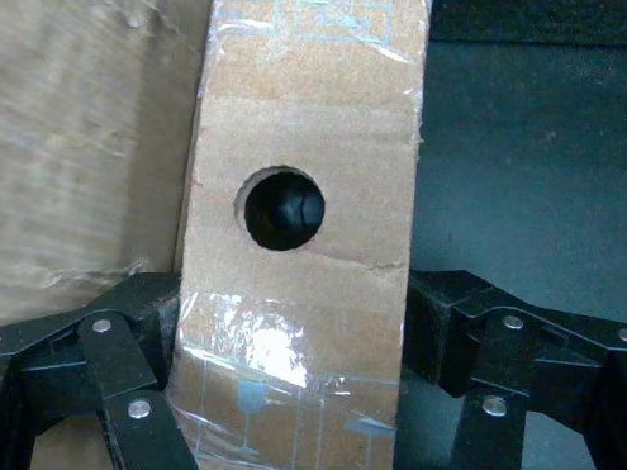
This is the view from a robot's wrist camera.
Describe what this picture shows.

A black two-fingered gripper is positioned around a brown cardboard box with a round hole and shiny clear tape, with more cardboard to the left and a dark surface to the right.

Say the depth of the taped box near (x=307, y=88).

13.2 cm.

Could you estimate how far the surface at (x=411, y=77) is from the camera?

13.1 cm.

How much distance separates the camera from the surface at (x=404, y=170)?

12.9 cm.

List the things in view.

cardboard box, another piece of cardboard, clear tape, black gripper fingers, dark surface

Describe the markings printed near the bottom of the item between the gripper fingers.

It has faint light blue printed lines and symbols, including what looks like a wine glass shape.

